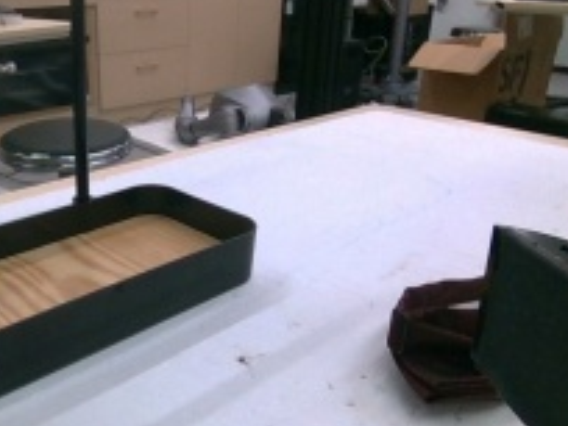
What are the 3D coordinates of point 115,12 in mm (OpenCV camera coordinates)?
(-794, -948, 2772)

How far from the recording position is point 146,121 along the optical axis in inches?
121.86

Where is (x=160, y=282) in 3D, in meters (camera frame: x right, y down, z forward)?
(-0.059, 0.033, 0.281)

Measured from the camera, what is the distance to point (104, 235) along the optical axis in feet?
1.162

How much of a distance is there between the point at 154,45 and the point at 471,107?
1.543 metres

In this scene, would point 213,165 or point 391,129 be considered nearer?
point 213,165

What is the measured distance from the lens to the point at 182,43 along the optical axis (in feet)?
10.312

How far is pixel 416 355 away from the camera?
25.9cm

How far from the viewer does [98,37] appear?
8.981ft

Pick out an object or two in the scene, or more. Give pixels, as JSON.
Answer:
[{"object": "bow tie", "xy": [435, 341]}]

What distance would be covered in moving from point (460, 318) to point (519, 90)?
235.2 cm

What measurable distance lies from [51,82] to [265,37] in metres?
1.431

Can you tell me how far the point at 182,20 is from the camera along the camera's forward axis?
3103 mm

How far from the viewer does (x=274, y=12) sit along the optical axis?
364.6 centimetres

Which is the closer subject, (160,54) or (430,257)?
(430,257)

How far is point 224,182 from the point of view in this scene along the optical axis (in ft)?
1.587

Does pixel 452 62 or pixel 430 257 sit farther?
pixel 452 62

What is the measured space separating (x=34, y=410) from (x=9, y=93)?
2.632 meters
